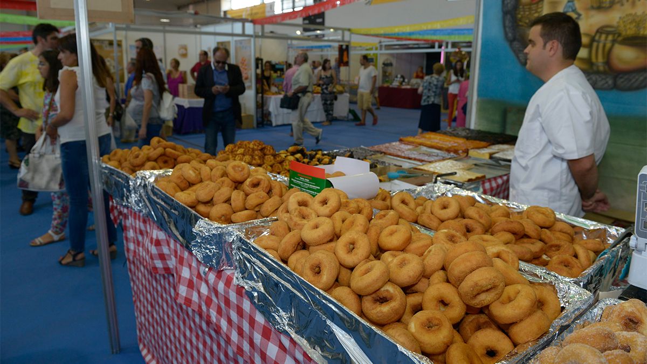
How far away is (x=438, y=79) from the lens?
873 cm

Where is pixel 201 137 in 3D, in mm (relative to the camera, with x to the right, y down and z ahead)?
(-2817, -1037, 10273)

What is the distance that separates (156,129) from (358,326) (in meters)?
4.66

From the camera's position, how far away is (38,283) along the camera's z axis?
11.5ft

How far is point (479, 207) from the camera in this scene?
1.89 m

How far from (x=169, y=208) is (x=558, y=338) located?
1.59m

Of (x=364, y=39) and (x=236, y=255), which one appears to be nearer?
(x=236, y=255)

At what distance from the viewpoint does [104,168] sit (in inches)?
109

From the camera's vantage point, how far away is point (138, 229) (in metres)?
2.43

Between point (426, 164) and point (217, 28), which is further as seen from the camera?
point (217, 28)

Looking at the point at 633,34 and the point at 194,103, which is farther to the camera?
the point at 194,103

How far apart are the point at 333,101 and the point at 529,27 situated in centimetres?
868

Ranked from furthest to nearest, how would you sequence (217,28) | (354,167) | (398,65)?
(398,65) → (217,28) → (354,167)

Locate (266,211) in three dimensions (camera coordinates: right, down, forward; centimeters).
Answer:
(-24, 13, 188)

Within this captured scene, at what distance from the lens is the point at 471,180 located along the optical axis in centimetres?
303

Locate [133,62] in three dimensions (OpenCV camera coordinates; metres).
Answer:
(-3.87, -2.43, 9.05)

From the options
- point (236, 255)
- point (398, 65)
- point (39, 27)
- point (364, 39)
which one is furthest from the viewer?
point (398, 65)

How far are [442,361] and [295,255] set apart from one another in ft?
1.75

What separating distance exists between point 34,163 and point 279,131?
7.76 metres

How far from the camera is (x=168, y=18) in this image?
9930 mm

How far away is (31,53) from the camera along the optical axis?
497 centimetres

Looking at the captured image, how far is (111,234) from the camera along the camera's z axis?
156 inches

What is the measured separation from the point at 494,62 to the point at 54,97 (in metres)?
3.96
